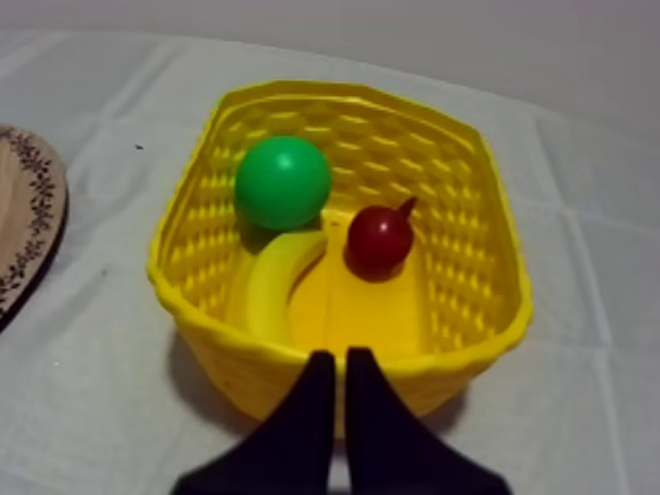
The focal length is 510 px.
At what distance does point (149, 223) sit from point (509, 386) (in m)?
0.286

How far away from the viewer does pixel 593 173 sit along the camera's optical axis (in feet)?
1.770

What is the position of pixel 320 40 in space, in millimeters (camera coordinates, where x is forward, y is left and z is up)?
(625, 14, 268)

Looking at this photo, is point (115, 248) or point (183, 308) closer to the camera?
point (183, 308)

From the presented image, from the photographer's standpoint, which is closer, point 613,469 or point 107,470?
point 107,470

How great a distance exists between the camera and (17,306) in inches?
11.89

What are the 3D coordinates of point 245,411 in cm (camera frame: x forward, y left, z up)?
(26.2, 4.6, -8.8)

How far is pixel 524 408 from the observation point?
30.7cm

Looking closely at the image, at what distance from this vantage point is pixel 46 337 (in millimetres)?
292

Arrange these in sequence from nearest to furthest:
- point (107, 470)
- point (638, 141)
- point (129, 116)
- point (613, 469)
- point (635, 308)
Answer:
point (107, 470), point (613, 469), point (635, 308), point (129, 116), point (638, 141)

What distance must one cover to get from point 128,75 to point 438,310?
0.436m

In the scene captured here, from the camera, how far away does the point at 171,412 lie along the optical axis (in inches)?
10.83

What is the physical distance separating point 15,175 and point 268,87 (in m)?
0.244

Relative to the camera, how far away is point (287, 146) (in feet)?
1.060

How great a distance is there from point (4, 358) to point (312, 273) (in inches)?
8.73

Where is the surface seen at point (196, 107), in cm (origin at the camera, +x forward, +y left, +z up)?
(49.9, 13.7, 14.3)

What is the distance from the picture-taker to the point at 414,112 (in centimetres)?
34.8

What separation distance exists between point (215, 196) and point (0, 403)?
0.187m

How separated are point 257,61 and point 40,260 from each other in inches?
14.94

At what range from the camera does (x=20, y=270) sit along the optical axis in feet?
1.023

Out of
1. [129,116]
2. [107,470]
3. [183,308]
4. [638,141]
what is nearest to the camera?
[183,308]

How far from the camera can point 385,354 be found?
323mm

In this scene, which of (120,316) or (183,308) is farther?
(120,316)
